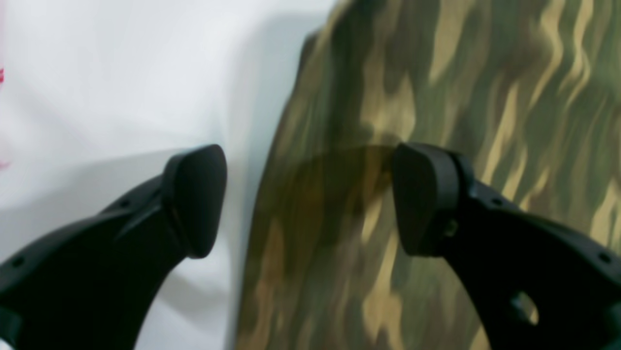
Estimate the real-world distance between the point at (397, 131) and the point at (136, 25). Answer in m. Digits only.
0.125
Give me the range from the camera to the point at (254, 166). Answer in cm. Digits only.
12.0
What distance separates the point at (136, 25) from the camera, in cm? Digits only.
11.4
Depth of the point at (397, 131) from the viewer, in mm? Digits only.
124
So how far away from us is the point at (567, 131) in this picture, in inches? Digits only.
5.2
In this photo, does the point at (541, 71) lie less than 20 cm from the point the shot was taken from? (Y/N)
Y
